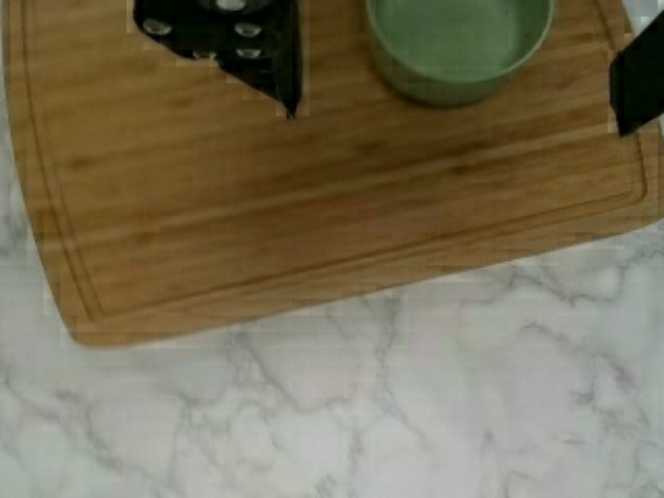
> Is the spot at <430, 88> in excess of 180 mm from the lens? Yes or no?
yes
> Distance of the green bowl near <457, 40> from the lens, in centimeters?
44.0
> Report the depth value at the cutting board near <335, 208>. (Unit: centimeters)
42.0
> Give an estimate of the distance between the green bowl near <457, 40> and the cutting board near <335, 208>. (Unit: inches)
5.7
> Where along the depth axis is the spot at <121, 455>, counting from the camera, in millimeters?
408
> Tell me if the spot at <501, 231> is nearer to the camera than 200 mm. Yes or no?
no
